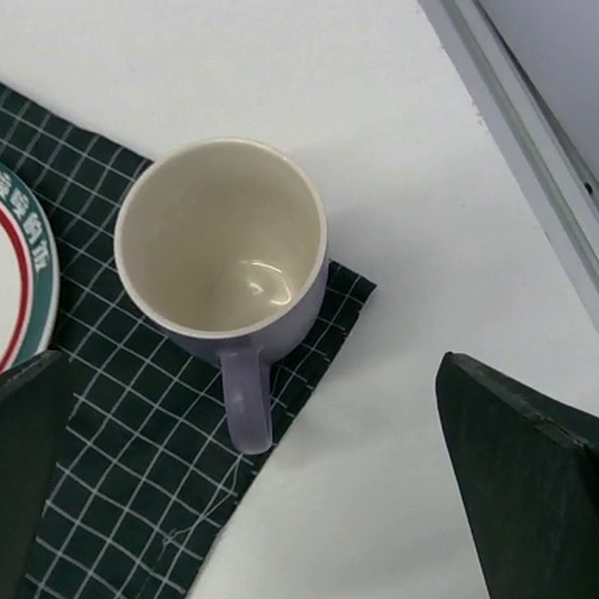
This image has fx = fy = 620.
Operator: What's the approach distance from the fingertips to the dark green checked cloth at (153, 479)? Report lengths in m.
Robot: 0.037 m
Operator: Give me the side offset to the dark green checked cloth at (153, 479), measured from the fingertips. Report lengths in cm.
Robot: left 4.6 cm
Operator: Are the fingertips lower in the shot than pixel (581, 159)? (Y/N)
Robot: Y
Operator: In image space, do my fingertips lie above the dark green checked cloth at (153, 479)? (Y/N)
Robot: Y
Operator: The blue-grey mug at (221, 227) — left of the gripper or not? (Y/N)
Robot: Y
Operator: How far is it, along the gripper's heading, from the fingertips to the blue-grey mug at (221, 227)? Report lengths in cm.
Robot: 12.2 cm
